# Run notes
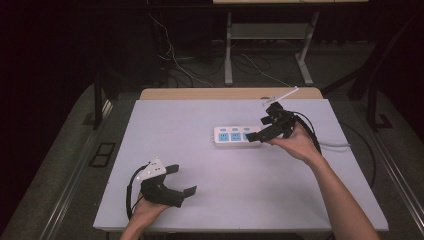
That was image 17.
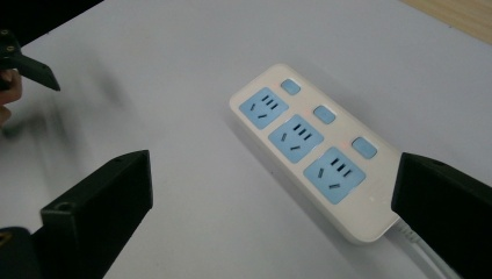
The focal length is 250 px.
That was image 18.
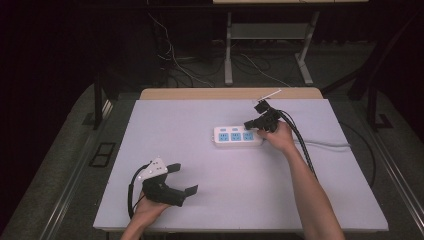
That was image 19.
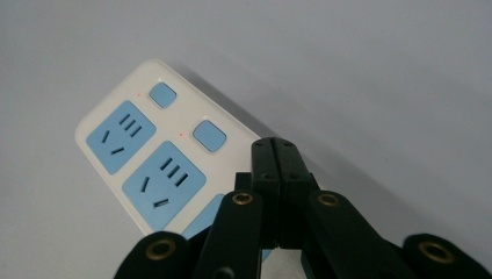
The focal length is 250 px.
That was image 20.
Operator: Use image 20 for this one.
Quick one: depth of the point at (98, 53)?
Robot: Approximately 21.5 cm.
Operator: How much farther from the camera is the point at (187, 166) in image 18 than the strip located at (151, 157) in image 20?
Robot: 12.1 cm.
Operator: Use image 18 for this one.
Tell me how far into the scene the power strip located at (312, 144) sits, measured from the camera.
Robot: Approximately 20.0 cm.
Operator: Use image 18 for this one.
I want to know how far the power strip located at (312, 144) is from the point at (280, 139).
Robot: Approximately 2.6 cm.
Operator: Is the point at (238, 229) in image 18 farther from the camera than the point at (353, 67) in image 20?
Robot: Yes.
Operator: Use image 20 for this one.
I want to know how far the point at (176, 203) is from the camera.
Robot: Approximately 11.5 cm.
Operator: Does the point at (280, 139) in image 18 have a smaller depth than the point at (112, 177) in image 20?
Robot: No.
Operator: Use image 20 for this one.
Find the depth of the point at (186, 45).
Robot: Approximately 19.3 cm.
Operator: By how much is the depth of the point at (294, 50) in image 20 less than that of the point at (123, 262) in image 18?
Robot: 5.4 cm.
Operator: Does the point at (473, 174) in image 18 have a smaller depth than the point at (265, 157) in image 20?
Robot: No.
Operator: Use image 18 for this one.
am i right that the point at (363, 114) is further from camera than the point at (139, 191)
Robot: Yes.
